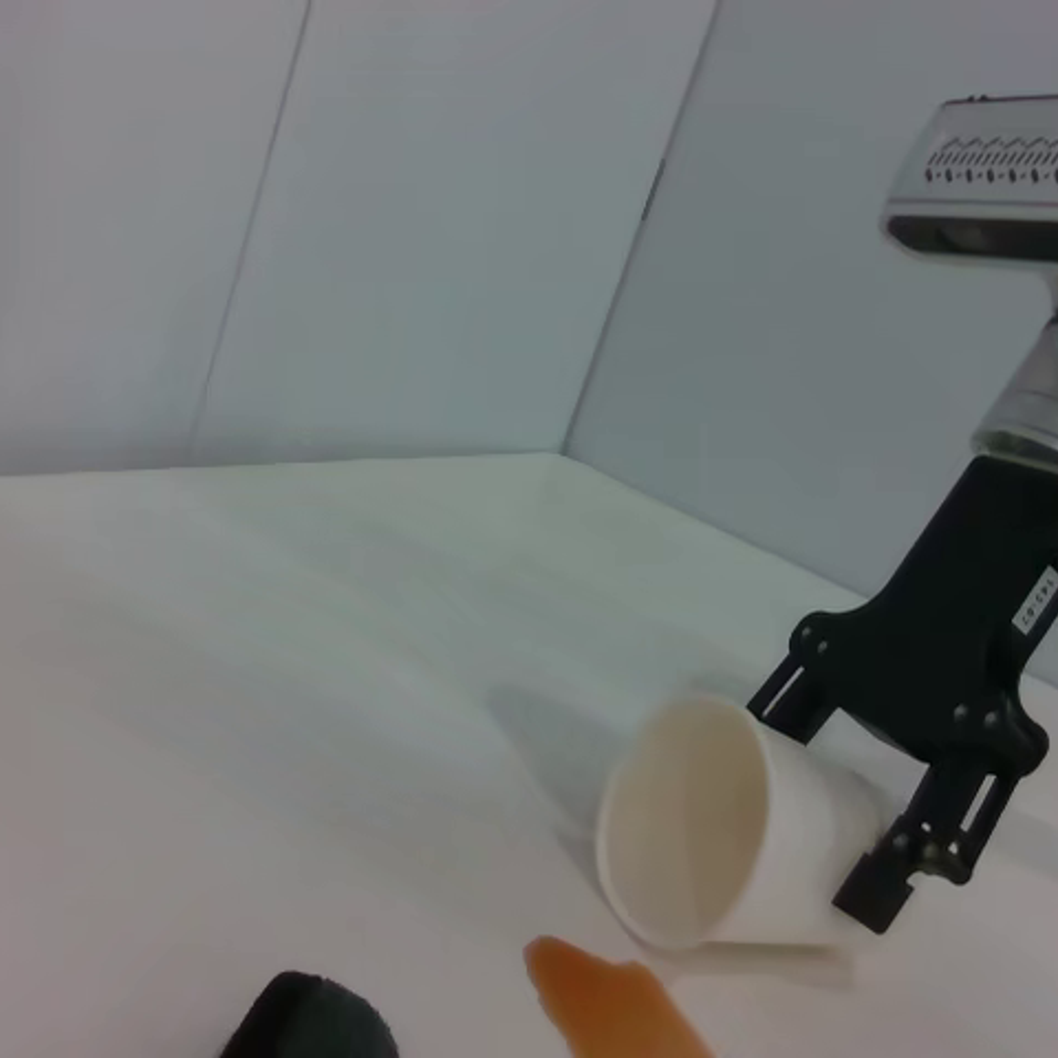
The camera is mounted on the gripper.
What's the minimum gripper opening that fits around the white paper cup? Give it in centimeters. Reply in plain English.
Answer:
My estimate is 8 cm.
